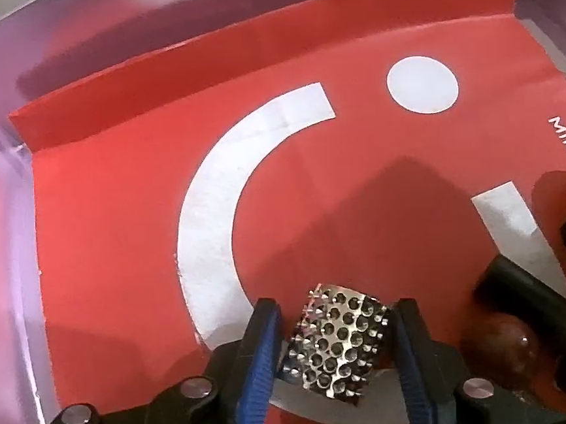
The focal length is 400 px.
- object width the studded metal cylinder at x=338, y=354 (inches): 1.0
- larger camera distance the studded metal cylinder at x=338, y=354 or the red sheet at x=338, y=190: red sheet
